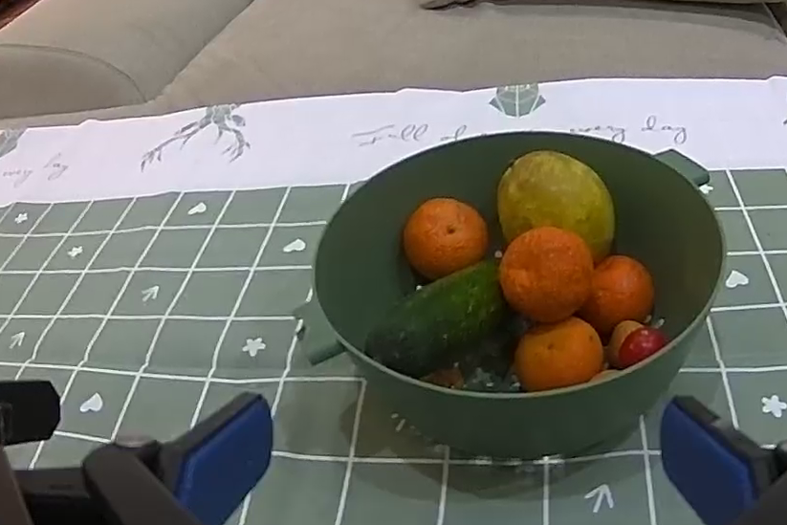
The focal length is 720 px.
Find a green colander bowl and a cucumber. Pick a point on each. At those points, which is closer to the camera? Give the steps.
Green colander bowl: pixel (666, 223), depth ≈ 37.4 cm
Cucumber: pixel (459, 309), depth ≈ 32.1 cm
Compare the depths: 32.1 < 37.4
Closer: cucumber
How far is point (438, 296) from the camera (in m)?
0.318
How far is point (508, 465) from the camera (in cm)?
32.8
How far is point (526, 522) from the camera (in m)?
0.302
